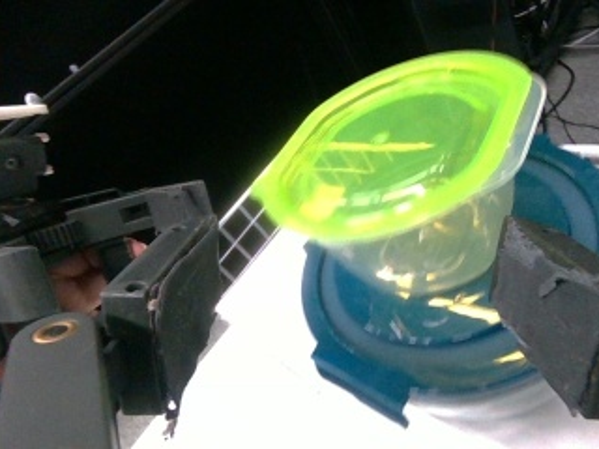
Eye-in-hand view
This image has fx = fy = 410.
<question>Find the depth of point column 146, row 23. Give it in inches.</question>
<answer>around 42.3 in</answer>
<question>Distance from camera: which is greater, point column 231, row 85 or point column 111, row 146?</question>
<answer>point column 231, row 85</answer>
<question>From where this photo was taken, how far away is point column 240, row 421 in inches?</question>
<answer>around 20.1 in</answer>
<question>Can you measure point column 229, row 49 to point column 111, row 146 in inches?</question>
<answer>around 18.2 in</answer>
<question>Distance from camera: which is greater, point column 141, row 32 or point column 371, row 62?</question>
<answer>point column 371, row 62</answer>
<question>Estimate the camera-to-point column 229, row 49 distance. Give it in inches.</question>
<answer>around 49.0 in</answer>
